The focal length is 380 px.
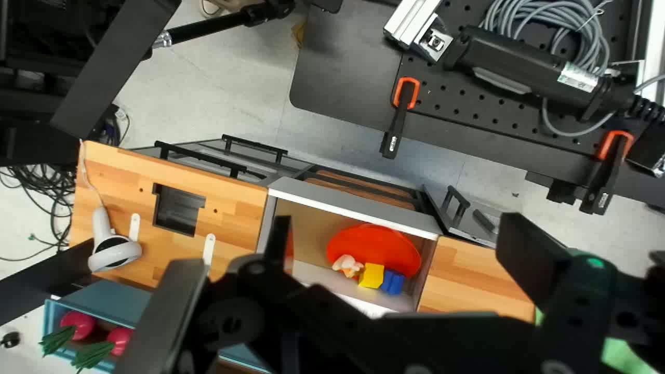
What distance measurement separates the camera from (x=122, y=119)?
1458mm

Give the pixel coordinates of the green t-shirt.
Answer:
(621, 355)

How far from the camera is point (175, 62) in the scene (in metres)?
1.398

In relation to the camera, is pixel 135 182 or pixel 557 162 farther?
pixel 135 182

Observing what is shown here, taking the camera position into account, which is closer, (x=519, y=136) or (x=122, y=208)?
(x=519, y=136)

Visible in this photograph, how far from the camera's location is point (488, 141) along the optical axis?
53.8 centimetres

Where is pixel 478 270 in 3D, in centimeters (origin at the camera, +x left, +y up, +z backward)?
(-26.2, -14.9, -69.1)

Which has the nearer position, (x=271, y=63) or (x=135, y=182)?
(x=135, y=182)

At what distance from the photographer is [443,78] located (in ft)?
1.724

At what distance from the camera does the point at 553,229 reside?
1279mm

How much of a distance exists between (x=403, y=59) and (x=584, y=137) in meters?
0.261

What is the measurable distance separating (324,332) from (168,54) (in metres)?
1.541

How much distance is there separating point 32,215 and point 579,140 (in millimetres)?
1924

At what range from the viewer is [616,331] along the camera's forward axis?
114 mm

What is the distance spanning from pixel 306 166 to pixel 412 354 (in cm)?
124.8

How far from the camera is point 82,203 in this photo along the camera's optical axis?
32.65 inches

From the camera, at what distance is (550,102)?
1.647ft

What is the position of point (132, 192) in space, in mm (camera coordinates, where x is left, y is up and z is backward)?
(424, -10, -805)
